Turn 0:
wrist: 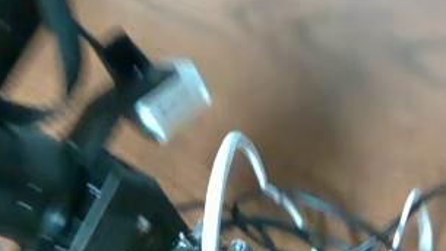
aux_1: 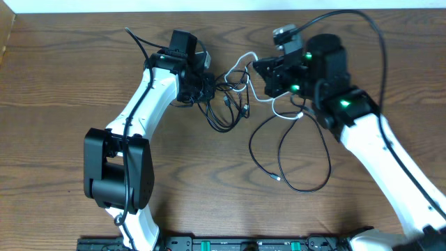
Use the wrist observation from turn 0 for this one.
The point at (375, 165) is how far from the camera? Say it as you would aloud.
Thirty-nine centimetres.

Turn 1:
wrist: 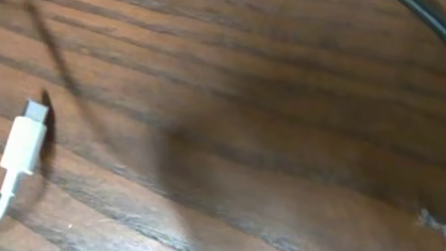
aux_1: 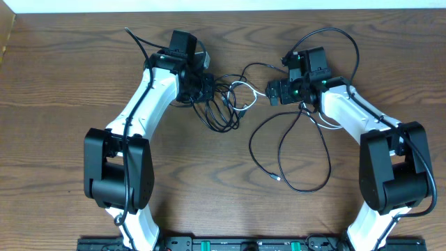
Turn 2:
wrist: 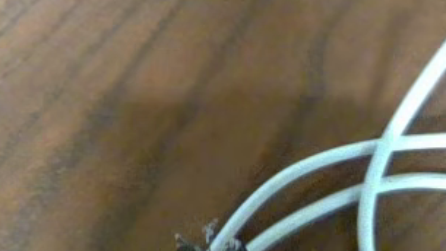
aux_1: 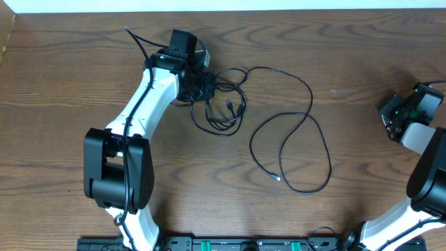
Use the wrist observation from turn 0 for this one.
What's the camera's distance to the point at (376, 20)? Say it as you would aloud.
Forty-seven centimetres.

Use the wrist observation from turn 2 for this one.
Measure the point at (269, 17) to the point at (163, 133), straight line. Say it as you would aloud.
Four centimetres.

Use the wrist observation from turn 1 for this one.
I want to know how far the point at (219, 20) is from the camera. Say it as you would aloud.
Fifteen centimetres.

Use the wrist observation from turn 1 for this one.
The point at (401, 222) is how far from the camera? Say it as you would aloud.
Thirteen centimetres.

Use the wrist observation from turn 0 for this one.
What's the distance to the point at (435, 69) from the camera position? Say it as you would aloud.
Forty-two centimetres.

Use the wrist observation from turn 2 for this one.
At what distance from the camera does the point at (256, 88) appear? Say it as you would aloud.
Eleven centimetres.

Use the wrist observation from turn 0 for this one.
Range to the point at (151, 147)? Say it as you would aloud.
Forty-nine centimetres.

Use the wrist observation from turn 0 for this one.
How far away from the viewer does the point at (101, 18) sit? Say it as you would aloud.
Sixty-five centimetres.

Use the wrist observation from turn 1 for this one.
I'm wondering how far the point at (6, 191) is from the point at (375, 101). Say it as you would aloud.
Twelve centimetres.

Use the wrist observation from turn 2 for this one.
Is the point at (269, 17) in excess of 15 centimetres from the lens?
No.

